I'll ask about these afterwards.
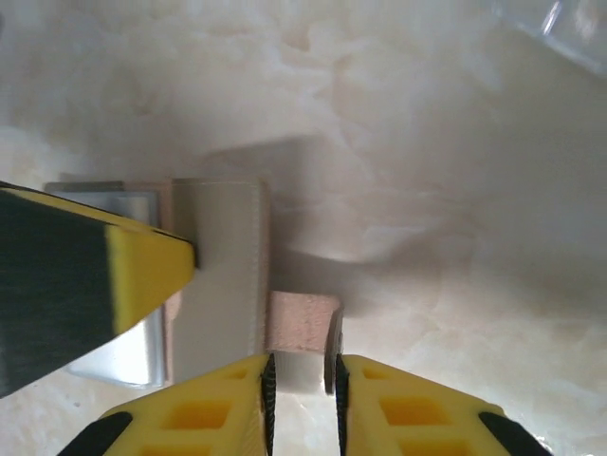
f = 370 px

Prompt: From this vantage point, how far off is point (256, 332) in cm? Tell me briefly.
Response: 13.8 cm from the camera.

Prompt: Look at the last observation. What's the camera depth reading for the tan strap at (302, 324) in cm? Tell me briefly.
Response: Somewhere near 14.0 cm.

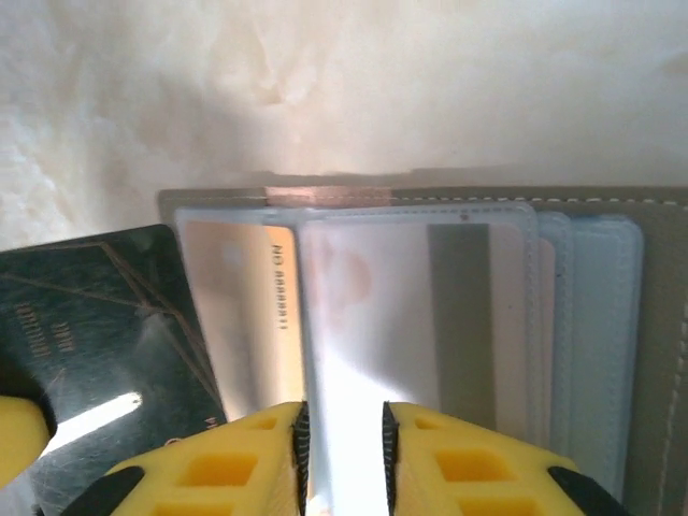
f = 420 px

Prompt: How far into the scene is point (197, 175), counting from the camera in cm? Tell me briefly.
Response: The depth is 15.0 cm.

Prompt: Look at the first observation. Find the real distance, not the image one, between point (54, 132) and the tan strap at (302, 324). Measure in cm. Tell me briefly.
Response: My estimate is 18.4 cm.

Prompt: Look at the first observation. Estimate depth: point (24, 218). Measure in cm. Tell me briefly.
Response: Roughly 9.8 cm.

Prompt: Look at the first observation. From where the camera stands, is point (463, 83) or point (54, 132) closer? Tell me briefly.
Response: I'd say point (463, 83).

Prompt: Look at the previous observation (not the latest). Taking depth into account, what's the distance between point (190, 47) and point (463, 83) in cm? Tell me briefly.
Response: approx 11.7 cm

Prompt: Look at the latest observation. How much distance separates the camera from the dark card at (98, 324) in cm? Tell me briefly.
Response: About 11.2 cm from the camera.

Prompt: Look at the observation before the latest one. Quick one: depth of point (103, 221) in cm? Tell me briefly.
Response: The camera is 11.1 cm from point (103, 221).

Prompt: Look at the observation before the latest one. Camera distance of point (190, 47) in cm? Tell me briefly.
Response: It's 16.6 cm away.

